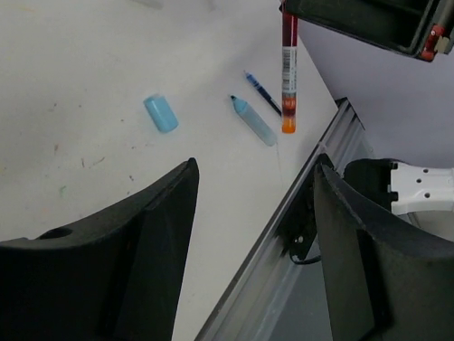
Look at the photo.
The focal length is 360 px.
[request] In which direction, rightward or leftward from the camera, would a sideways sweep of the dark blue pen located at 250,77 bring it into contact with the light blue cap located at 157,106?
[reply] Leftward
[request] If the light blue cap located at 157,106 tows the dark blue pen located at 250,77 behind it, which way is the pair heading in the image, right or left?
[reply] Left
